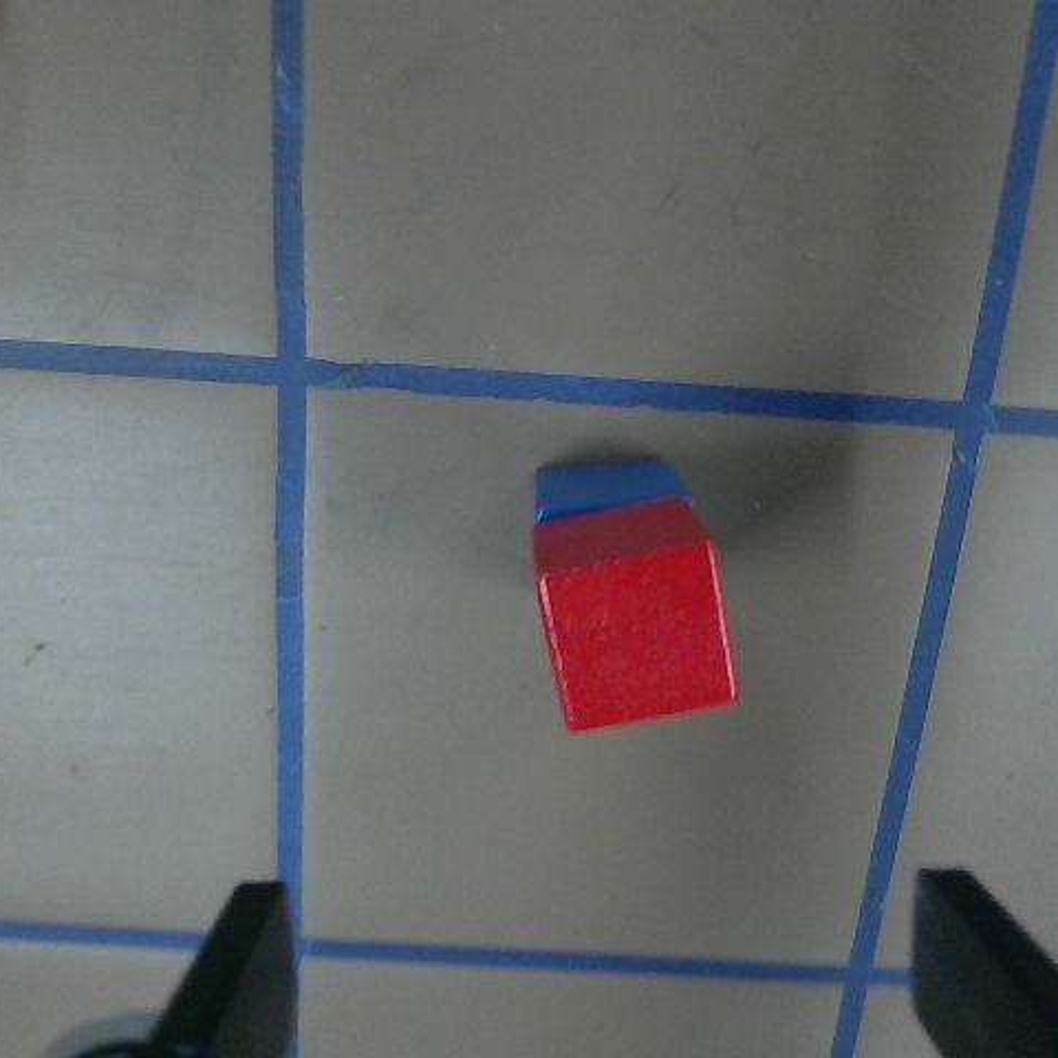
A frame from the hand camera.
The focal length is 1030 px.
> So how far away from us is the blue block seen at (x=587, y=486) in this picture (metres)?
0.337 metres
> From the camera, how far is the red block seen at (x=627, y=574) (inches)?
10.9 inches
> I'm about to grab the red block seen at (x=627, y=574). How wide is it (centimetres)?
4.9 centimetres
